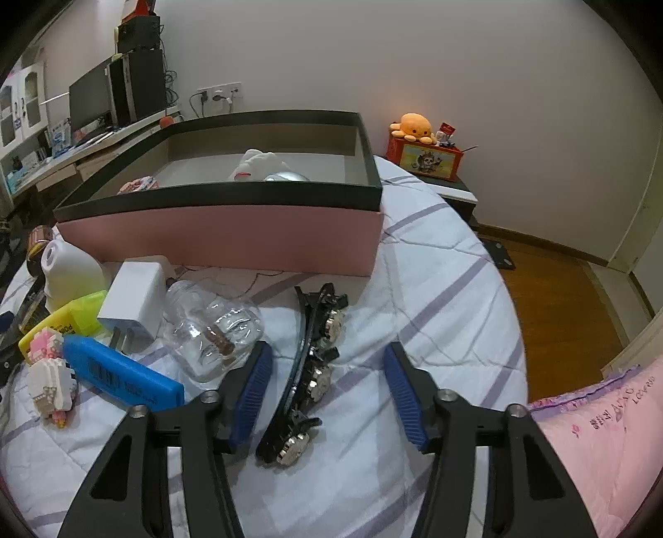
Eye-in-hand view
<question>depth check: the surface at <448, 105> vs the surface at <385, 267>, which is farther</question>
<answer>the surface at <448, 105></answer>
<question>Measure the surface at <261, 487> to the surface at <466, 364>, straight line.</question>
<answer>110mm</answer>
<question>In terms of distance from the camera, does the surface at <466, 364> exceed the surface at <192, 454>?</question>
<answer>yes</answer>
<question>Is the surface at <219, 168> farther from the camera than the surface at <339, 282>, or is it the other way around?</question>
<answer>the surface at <219, 168></answer>
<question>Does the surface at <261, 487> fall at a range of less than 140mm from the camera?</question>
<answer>yes</answer>
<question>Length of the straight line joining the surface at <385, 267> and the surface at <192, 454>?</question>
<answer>142mm</answer>
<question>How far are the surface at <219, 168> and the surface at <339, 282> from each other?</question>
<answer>219mm</answer>
